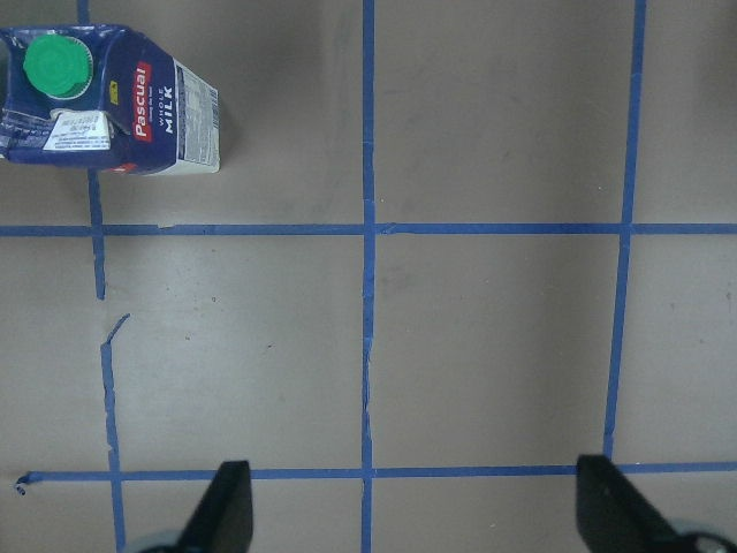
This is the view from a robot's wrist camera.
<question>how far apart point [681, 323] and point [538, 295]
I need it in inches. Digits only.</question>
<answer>5.6</answer>
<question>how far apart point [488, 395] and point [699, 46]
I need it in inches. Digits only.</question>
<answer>14.4</answer>
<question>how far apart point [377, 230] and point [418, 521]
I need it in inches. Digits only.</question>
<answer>11.6</answer>
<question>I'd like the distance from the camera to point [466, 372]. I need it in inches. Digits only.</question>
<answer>20.2</answer>
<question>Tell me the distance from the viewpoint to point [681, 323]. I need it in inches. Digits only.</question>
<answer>20.1</answer>
